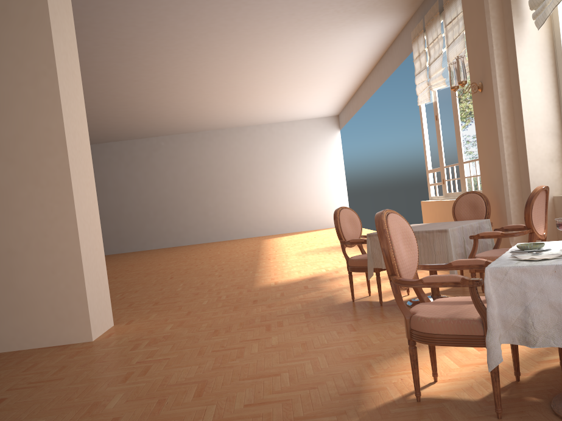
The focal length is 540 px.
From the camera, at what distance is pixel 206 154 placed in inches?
766

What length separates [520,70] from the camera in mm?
4956

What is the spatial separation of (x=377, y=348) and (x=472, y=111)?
450 cm

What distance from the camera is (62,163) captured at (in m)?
4.83

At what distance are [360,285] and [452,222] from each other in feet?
5.40

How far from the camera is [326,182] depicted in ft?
64.1

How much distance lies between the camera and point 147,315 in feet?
19.2

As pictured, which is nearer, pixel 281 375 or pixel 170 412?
pixel 170 412

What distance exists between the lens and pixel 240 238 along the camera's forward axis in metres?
19.5

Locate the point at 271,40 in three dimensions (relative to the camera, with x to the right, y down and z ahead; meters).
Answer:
(-0.17, -3.07, 9.83)

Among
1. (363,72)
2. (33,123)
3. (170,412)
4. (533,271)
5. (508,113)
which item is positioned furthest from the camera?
(363,72)

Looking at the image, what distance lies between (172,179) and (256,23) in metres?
11.3

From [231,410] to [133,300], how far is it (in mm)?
4670

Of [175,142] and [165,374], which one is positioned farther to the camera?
[175,142]

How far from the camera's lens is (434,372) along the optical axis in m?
2.80

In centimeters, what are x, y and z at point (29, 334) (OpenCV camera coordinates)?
(-227, 112, 483)

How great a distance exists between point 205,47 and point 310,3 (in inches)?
92.3

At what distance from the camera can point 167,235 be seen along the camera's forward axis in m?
19.4

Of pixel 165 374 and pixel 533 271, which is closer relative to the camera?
pixel 533 271

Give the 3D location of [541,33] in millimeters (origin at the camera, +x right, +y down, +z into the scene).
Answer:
(2369, -1607, 4960)

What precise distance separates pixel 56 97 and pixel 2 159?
73 cm

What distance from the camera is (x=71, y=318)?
4.84 m

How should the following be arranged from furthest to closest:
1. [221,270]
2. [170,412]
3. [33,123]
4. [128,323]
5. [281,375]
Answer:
[221,270] → [128,323] → [33,123] → [281,375] → [170,412]
